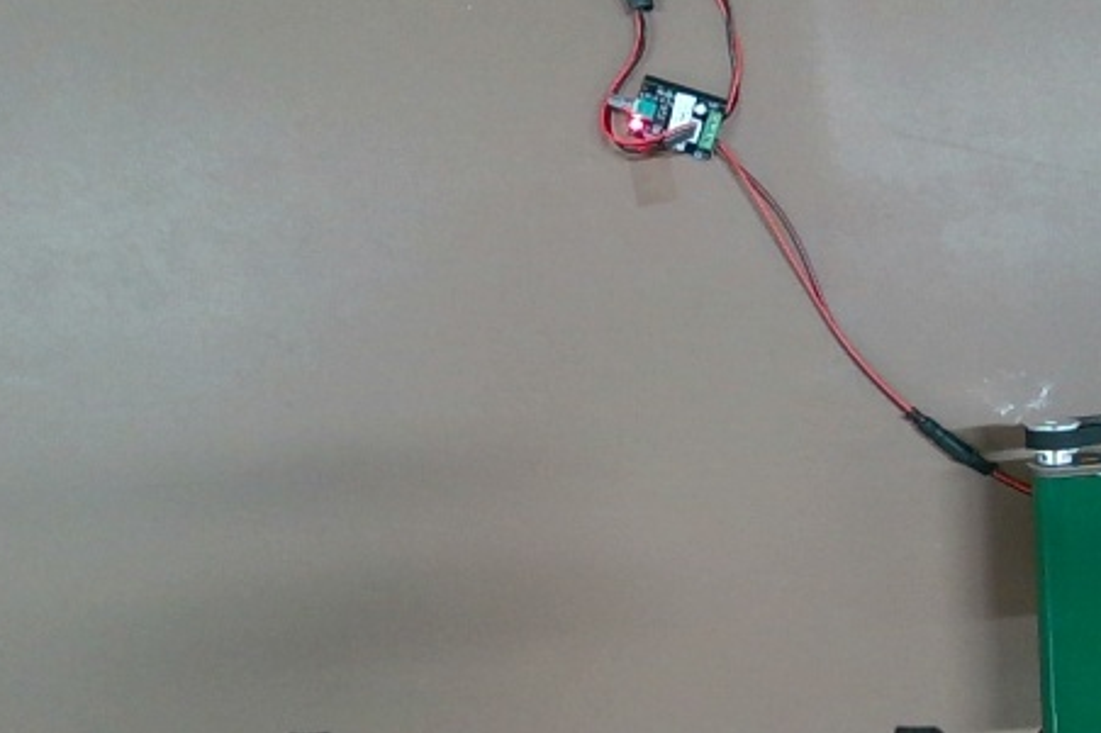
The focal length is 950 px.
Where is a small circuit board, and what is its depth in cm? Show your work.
Pixel: (668, 105)
Edge pixels: (634, 103), (717, 131)
Apparent size = √((717 − 634)² + (131 − 103)²) = 88 px
True size ≈ 4.9 cm
Distance = focal length × true size / apparent size = 950 × 4.9 / 88 = 52.9 cm
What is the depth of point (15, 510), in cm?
56.6
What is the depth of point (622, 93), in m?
0.54
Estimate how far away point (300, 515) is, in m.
0.56
